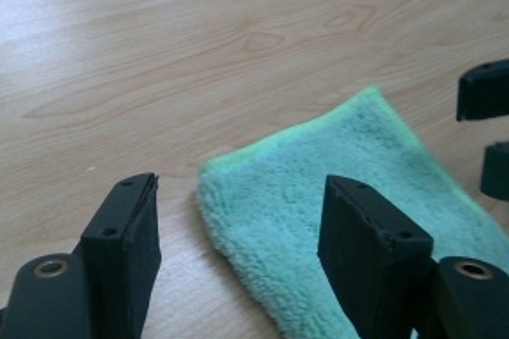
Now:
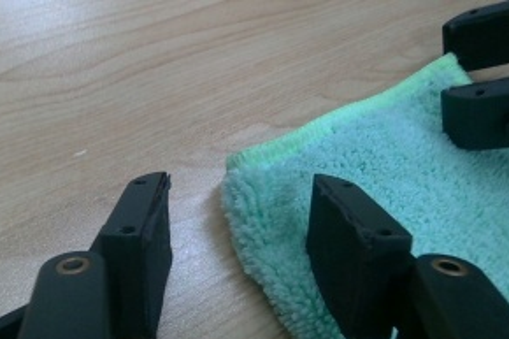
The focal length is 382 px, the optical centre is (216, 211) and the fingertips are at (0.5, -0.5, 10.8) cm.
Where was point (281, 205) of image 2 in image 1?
[239, 199]
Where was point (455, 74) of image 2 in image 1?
[377, 101]
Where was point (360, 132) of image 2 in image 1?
[299, 147]
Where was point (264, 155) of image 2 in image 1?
[224, 163]
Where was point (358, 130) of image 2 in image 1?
[298, 146]
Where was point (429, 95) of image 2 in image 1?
[356, 117]
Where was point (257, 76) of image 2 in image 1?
[223, 110]
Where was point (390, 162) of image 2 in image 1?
[323, 168]
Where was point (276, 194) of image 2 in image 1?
[234, 190]
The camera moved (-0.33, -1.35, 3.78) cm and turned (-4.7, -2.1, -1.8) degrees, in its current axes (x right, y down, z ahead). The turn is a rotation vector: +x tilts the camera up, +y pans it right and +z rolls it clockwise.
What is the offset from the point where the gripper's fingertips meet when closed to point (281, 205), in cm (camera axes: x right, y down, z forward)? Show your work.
In image 1: (239, 199)
Lens distortion: small
Without the rotation = (239, 199) rotated by (4.7, 2.1, 1.8) degrees = (254, 168)
Parallax in y = 168 − 205 = -37 px
Pixels from centre = 168 − 211 = -43 px
Depth = (focal length × move down − pixels from centre × move ahead) / parallax = (382 × (-1.35) − (-43) × 3.78) / (-37) = (-515.7 − (-162.54)) / (-37) = -353.16 / (-37) = 9.5 cm
Right of the camera = (x − centre x) × depth / focal length = (281 − 216) × 9.5 / 382 = 1.6 cm
Down from the camera = (y − centre y) × depth / focal length = (205 − 211) × 9.5 / 382 = -0.1 cm
Offset = (right, down, depth) − fingertips = (1.6, -0.1, 9.5) − (0.5, -0.5, 10.8) = (1.1, 0.4, -1.3) cm
Would closing now pinch that exact spot? yes
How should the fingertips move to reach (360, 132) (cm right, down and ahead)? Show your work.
In image 1: (299, 147)
Lens distortion: small
Without the rotation = (299, 147) rotated by (4.7, 2.1, 1.8) degrees = (318, 116)
Parallax in x = 318 − 360 = -42 px
Pixels from centre = 318 − 216 = 102 px
Depth = (focal length × move right − pixels from centre × move ahead) / parallax = (382 × (-0.33) − 102 × 3.78) / (-42) = (-126.06 − 385.56) / (-42) = -511.62 / (-42) = 12.2 cm
Right of the camera = (x − centre x) × depth / focal length = (360 − 216) × 12.2 / 382 = 4.6 cm
Down from the camera = (y − centre y) × depth / focal length = (132 − 211) × 12.2 / 382 = -2.5 cm
Offset = (right, down, depth) − fingertips = (4.6, -2.5, 12.2) − (0.5, -0.5, 10.8) = (4.1, -2.0, 1.4) cm
Would closing now pinch that exact spot? no
